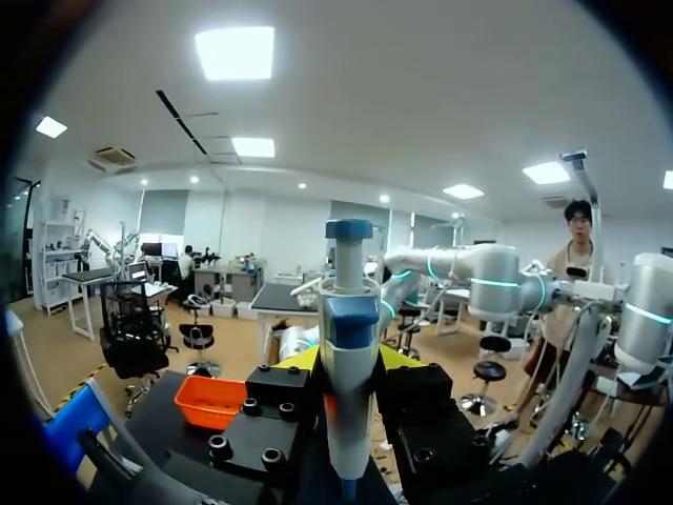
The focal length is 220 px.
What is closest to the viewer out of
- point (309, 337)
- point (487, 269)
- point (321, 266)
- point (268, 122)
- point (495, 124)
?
point (487, 269)

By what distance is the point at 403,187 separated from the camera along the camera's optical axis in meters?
4.200

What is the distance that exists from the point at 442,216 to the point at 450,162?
331.9 centimetres

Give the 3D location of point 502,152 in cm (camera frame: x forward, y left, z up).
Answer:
(198.2, -187.5, 135.7)

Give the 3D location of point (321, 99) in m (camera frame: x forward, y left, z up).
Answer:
(1.657, 0.246, 1.527)

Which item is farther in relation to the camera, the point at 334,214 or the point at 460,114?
the point at 334,214

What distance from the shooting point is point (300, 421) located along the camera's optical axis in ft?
0.205

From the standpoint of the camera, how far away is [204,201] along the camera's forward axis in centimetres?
448.0

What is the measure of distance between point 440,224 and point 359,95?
5.193m

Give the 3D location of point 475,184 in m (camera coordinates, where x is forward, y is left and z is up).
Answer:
(3.261, -2.231, 1.378)

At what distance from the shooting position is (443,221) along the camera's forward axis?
6.262 meters

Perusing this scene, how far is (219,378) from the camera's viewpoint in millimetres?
1687

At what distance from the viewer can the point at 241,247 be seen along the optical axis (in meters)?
4.784

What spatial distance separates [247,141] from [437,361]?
3808mm

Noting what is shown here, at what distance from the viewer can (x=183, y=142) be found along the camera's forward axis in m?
2.159

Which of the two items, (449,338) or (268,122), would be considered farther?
(449,338)

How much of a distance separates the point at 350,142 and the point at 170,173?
342.9 centimetres

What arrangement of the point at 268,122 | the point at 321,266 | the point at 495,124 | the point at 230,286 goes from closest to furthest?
the point at 495,124 → the point at 268,122 → the point at 230,286 → the point at 321,266

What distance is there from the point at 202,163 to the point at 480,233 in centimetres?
712.5

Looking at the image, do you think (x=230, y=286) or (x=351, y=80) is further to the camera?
(x=230, y=286)

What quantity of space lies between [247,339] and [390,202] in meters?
4.249

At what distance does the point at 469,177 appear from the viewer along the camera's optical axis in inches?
119.00

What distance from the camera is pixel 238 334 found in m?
2.754
